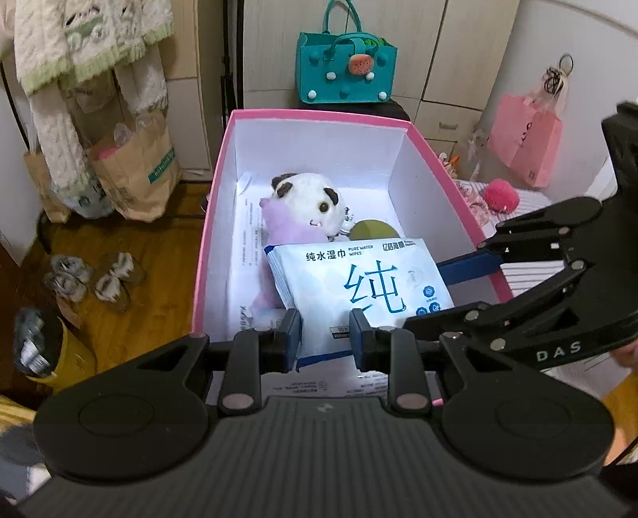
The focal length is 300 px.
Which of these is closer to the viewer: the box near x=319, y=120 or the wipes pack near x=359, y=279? the wipes pack
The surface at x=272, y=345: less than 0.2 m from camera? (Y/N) Y
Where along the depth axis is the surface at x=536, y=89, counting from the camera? approx. 767 mm
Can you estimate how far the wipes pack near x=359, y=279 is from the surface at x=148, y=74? approx. 1097 mm
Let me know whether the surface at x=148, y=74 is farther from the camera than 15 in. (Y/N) Y
